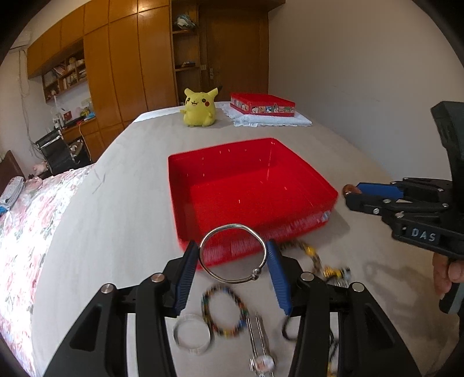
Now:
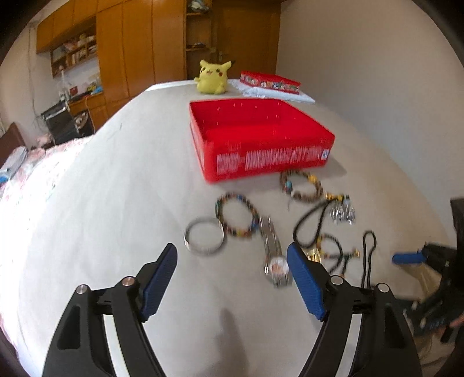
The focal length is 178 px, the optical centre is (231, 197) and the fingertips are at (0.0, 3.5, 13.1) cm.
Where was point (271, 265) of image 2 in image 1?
[256, 364]
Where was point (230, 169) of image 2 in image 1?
[214, 259]
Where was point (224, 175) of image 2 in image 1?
[209, 264]
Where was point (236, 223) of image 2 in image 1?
[223, 320]
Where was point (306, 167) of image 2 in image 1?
[304, 233]
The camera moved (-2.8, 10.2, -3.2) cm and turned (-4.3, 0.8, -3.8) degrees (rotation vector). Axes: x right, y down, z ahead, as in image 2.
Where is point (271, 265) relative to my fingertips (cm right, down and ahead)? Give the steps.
Match in image 1: (256, 364)
Lens distortion: too large to triangulate
Depth ≈ 17.8 cm
Right of the camera ≈ 4.2 cm
Down from the camera ≈ 7.3 cm
Offset = (right, down, depth) - fingertips = (4.2, 7.3, 17.8) - (0.0, 3.5, 13.1) = (4.2, 3.8, 4.7) cm
Between the fingers? no
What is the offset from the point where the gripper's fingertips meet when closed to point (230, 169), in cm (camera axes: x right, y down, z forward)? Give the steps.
Match in image 1: (214, 259)
Lens distortion: small
Corrected for the turn = (214, 259) rotated by (4.3, -0.8, 3.8) degrees = (208, 243)
Shift in y = 243 - 169 = 74 px
Pixels from centre = 243 - 197 = 46 px
Depth = (focal length * move down - pixels from centre * move ahead) / shift = (178 * 10.2 - 46 * (-3.2)) / 74 = (1815.6 - (-147.2)) / 74 = 1962.8 / 74 = 26.5 cm
Right of the camera = (x - centre x) * depth / focal length = (230 - 231) * 26.5 / 178 = -0.1 cm
Down from the camera = (y - centre y) * depth / focal length = (169 - 197) * 26.5 / 178 = -4.2 cm
Offset = (right, down, depth) - fingertips = (-0.1, -4.2, 26.5) - (0.0, 3.5, 13.1) = (-0.1, -7.7, 13.4) cm
Between the fingers? no
